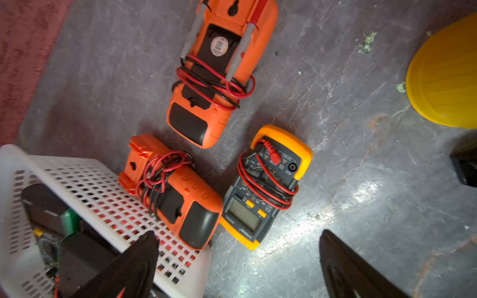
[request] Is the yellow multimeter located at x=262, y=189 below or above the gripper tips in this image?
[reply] above
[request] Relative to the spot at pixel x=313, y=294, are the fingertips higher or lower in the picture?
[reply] higher
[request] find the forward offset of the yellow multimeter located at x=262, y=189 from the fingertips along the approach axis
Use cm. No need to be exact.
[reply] approximately 8 centimeters
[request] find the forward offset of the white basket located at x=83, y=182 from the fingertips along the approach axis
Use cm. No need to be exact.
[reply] approximately 12 centimeters
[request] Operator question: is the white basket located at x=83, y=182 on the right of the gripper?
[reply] no
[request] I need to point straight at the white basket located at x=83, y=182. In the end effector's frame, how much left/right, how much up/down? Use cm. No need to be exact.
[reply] 21 centimeters left, 6 centimeters down
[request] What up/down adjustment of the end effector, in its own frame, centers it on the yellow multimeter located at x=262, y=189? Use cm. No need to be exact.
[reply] 3 centimeters down
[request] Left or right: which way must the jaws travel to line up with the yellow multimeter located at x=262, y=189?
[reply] right
